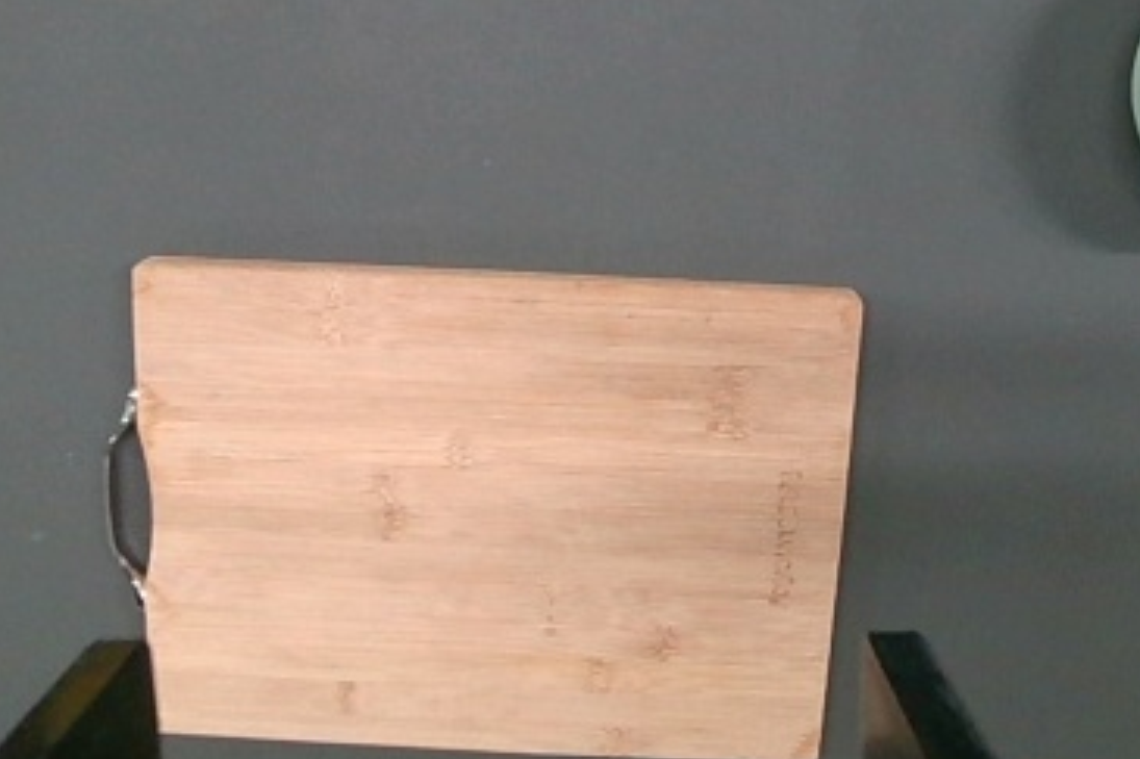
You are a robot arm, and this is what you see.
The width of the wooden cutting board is 327 mm.
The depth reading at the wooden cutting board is 571 mm.
